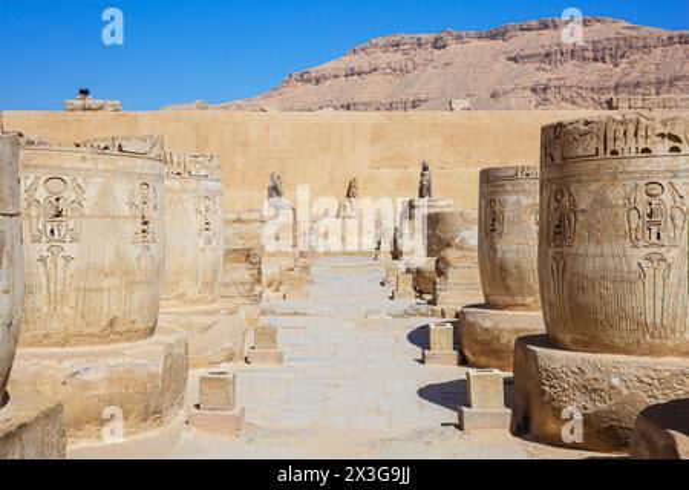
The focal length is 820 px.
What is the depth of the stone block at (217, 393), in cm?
530.5
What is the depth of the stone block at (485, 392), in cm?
541.4
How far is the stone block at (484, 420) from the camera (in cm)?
532.4
